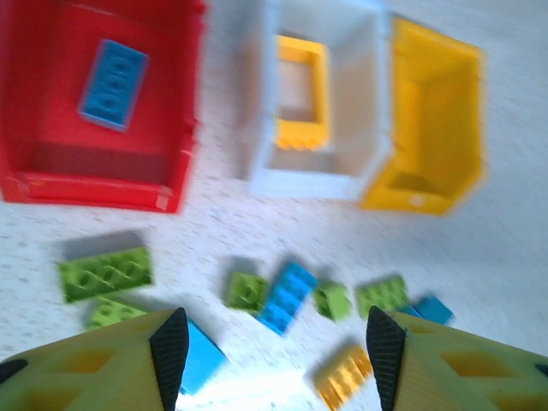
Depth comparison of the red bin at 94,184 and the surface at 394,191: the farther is the surface at 394,191.
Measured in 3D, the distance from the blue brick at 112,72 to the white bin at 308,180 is 18.3 cm.
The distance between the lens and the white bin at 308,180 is 30.1 cm.
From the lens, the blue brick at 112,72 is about 26.0 cm away.
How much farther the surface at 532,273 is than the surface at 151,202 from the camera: 23.0 cm.
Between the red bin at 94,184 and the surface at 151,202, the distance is 4.1 cm.
